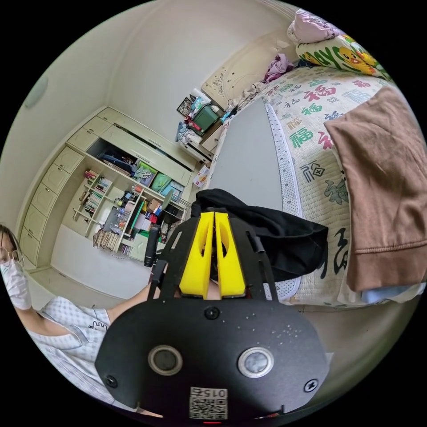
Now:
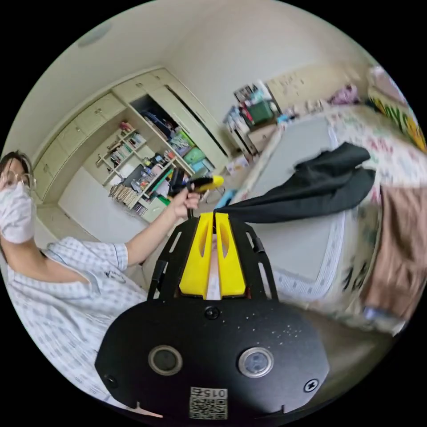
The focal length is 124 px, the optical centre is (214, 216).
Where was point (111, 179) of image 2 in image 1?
[91, 229]
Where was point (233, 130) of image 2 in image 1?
[186, 144]
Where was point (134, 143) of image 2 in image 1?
[102, 188]
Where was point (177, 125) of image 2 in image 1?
[136, 158]
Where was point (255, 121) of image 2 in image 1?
[204, 129]
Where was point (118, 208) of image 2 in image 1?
[107, 255]
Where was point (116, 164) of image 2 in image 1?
[91, 213]
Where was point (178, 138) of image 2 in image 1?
[140, 170]
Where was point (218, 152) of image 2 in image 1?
[182, 171]
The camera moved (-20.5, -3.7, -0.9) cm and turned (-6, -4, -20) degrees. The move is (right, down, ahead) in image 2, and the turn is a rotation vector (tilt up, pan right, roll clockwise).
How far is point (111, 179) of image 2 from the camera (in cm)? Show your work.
In image 1: (91, 229)
Lens distortion: too large to triangulate
Depth by eye ≈ 202.4 cm
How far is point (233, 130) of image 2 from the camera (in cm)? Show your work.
In image 1: (186, 144)
Lens distortion: too large to triangulate
Depth by eye ≈ 203.3 cm
